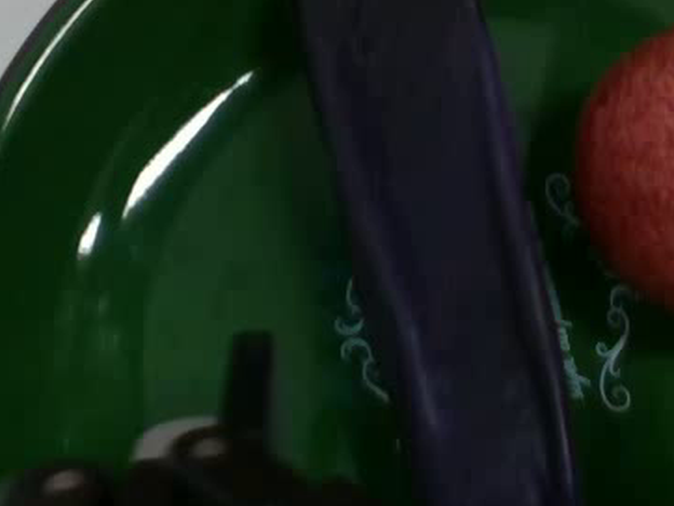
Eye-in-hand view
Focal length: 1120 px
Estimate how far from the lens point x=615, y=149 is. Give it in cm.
about 20.1 cm
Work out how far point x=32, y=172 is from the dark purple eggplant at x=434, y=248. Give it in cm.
about 8.1 cm
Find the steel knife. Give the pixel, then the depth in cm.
not in the image
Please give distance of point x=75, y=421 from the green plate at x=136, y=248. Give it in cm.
about 3.8 cm
